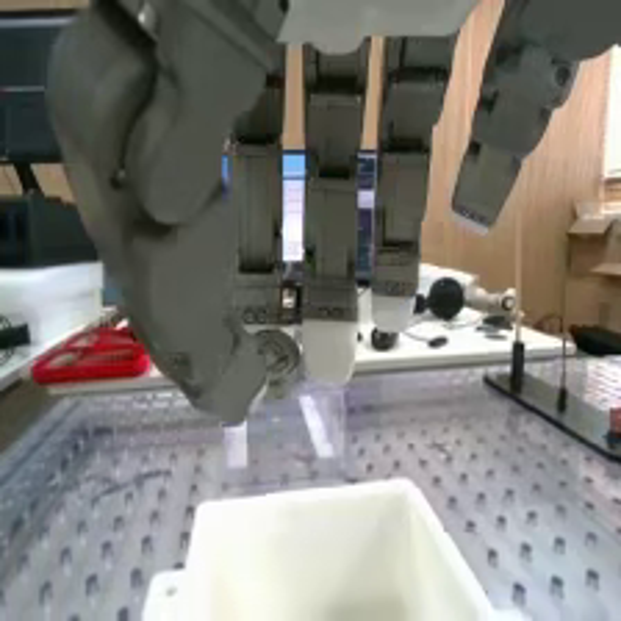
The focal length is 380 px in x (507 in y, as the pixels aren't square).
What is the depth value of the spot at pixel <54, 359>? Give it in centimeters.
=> Maybe 75.7 centimeters.
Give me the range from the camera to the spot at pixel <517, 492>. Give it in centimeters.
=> Approximately 30.1 centimeters.
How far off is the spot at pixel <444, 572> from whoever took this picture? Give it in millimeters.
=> Depth: 154 millimeters.
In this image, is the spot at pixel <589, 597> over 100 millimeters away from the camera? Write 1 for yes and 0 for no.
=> 1
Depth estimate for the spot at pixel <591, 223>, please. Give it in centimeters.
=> That's 308.6 centimeters.
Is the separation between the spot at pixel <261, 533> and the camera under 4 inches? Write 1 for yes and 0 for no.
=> 0
